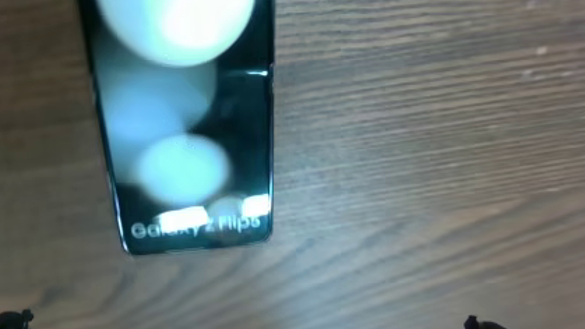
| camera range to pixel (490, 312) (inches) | 11.4 |
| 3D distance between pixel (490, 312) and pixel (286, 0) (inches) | 9.0 |
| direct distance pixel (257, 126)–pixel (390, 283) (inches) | 5.1 |
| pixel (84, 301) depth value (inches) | 8.7 |
